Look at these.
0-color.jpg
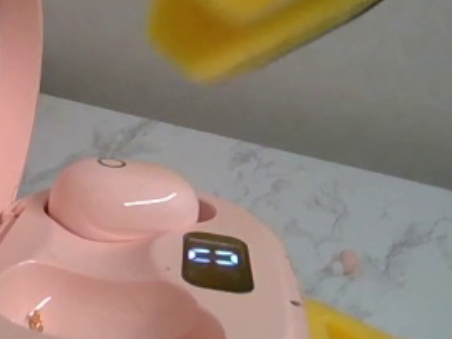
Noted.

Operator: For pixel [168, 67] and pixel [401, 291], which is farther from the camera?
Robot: pixel [168, 67]
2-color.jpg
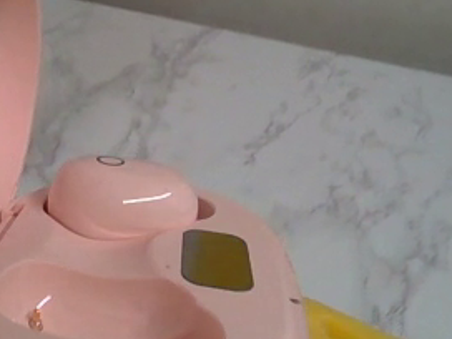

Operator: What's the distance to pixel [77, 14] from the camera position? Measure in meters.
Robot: 0.721
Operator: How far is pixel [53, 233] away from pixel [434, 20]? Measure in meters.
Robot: 0.670
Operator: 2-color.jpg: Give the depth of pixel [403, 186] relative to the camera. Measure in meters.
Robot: 0.521
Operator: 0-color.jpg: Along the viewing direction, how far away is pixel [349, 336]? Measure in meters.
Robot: 0.087
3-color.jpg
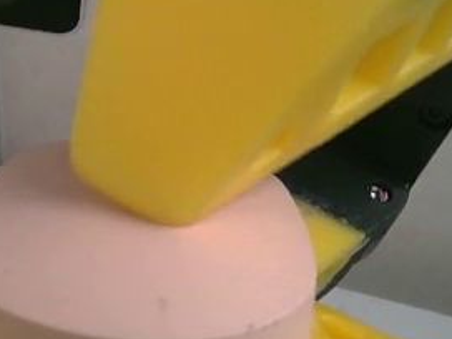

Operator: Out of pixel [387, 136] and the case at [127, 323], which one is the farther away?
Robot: pixel [387, 136]
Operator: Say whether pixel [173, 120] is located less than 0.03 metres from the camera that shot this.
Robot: Nope
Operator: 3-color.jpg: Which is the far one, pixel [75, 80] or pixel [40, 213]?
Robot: pixel [75, 80]
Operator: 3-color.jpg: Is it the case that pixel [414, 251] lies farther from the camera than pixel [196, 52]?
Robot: Yep
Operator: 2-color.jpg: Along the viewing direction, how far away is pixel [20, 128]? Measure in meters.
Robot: 0.097
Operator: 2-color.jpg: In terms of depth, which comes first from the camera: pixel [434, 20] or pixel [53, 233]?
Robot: pixel [53, 233]
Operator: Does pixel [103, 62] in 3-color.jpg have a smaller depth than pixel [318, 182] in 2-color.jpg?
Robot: Yep
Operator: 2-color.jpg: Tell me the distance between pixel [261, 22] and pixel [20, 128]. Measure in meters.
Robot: 0.684
